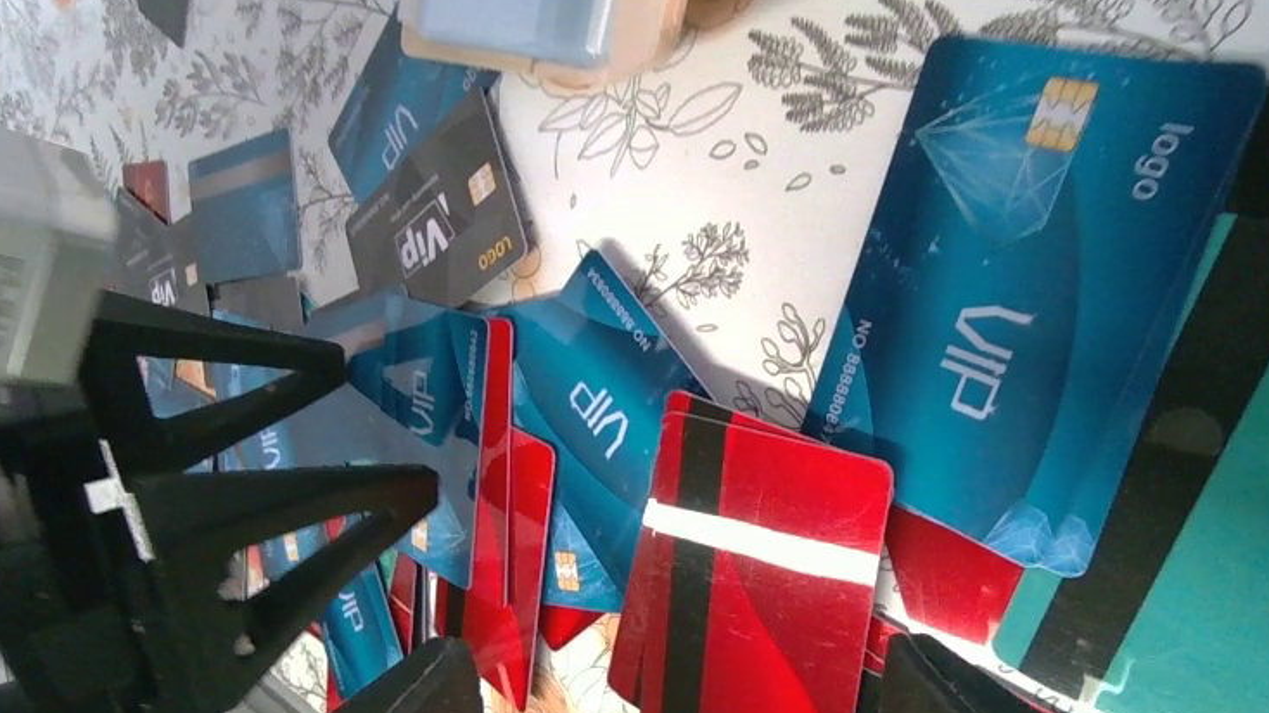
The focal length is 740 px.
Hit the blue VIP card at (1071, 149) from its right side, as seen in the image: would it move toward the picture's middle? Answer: yes
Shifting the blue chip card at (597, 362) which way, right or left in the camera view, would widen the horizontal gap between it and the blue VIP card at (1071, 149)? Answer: left
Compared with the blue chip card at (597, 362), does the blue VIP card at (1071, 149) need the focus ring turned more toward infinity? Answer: no
